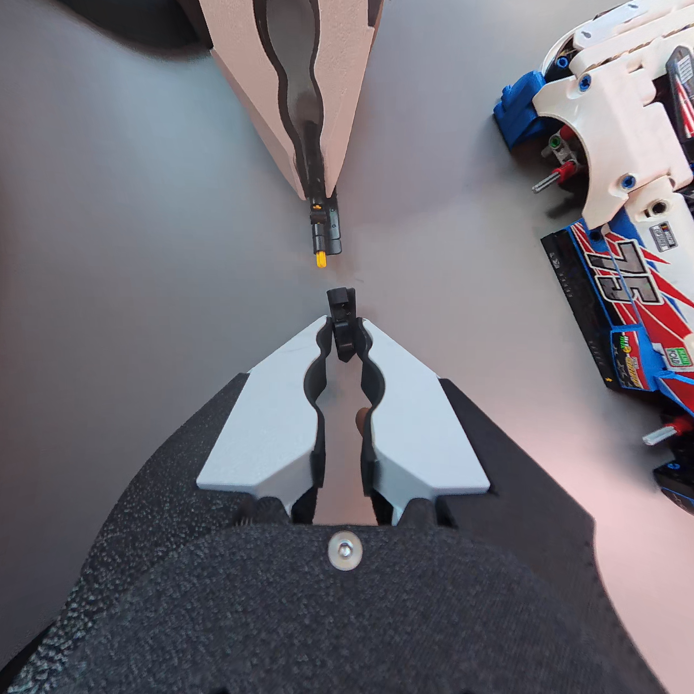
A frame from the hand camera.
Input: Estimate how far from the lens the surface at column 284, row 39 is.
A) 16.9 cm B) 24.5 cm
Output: A) 16.9 cm
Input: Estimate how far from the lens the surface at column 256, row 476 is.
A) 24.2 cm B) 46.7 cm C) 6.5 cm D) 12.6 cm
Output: C) 6.5 cm
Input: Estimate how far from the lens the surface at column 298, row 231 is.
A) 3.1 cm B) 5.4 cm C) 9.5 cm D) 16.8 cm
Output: D) 16.8 cm
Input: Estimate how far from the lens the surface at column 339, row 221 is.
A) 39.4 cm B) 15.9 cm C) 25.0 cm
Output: B) 15.9 cm
